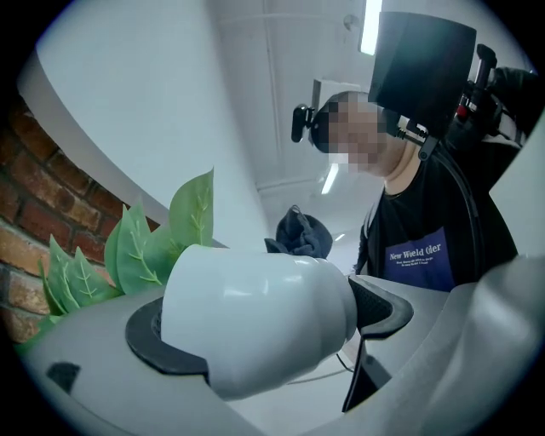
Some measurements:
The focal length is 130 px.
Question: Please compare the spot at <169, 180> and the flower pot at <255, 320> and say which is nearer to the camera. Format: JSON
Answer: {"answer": "flower pot at <255, 320>"}

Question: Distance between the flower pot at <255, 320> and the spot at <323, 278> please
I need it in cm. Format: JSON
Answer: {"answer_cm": 5}

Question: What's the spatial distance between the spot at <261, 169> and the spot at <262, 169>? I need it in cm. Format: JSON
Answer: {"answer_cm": 3}

